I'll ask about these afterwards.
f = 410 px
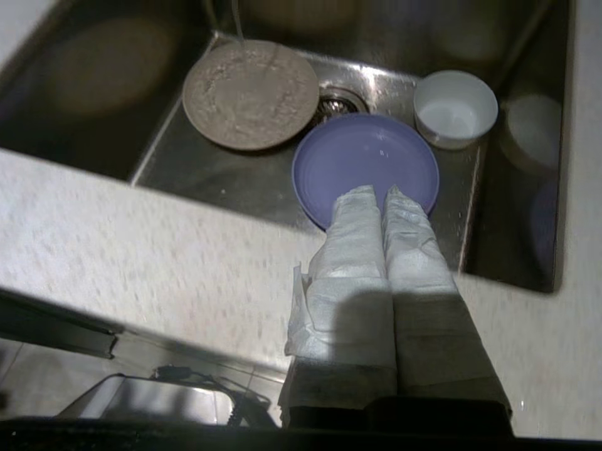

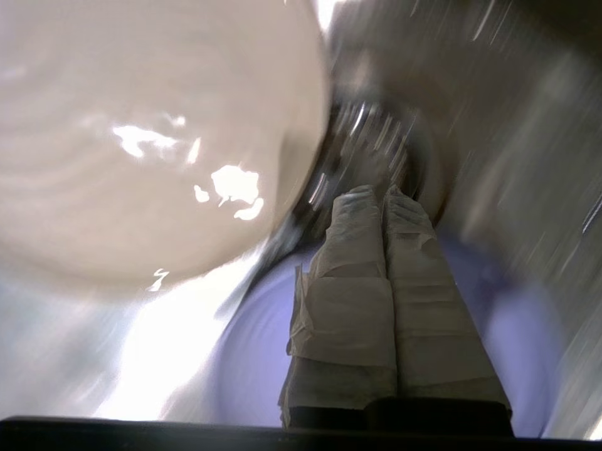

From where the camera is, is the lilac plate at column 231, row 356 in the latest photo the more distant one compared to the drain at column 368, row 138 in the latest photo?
Yes.
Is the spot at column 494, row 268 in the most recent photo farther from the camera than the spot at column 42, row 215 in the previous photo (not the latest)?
No.
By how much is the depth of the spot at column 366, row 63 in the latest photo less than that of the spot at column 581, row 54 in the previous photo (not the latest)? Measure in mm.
161 mm.
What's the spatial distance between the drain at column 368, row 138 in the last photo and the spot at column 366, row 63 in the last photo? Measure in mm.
33 mm.
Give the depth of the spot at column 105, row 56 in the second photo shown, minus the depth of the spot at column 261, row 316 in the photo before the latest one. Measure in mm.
-107 mm.
